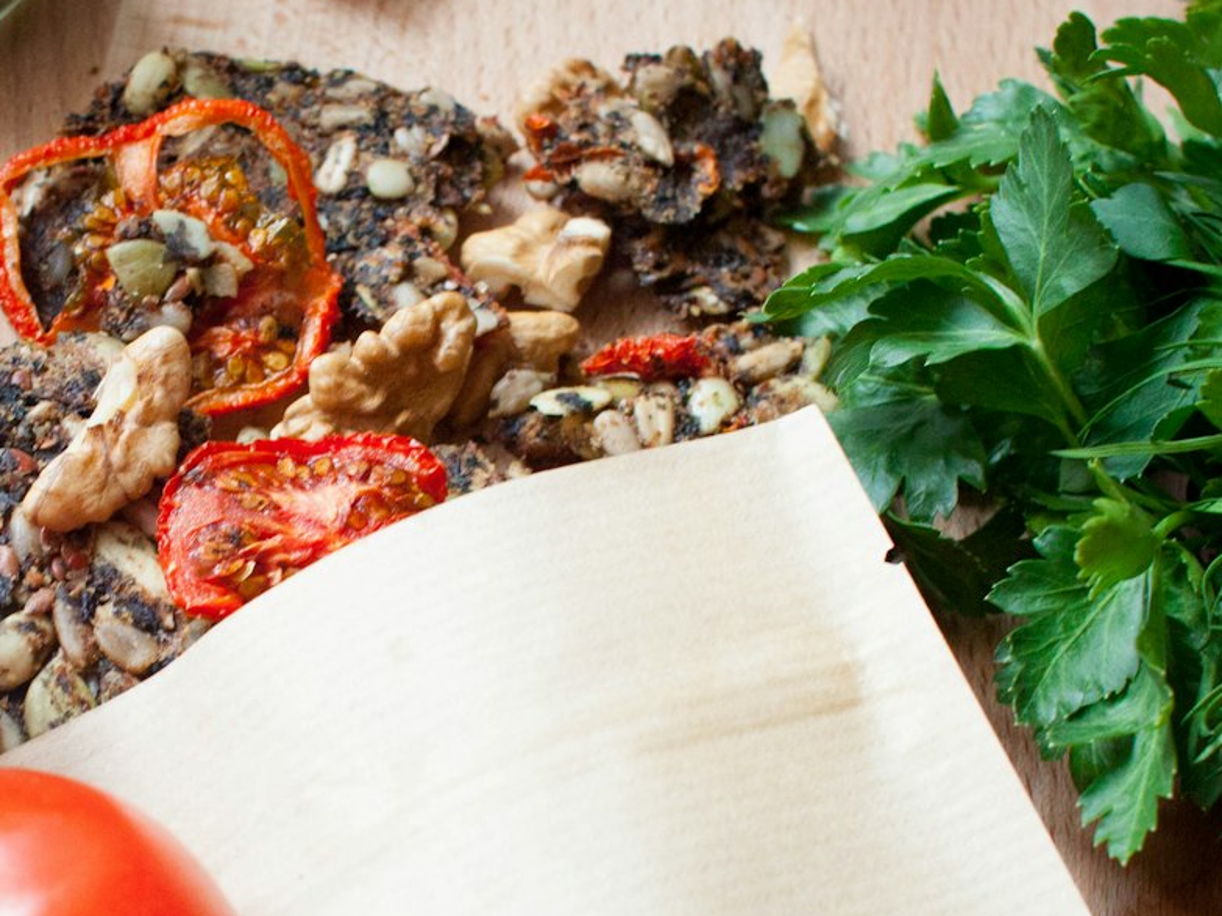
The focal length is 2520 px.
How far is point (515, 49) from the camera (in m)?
0.389
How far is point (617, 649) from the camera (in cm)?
30.0
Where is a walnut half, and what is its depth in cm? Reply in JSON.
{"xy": [116, 439], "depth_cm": 33.7}
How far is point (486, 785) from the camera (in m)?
0.293
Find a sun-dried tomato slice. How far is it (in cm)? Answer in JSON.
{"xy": [172, 245], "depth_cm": 35.3}
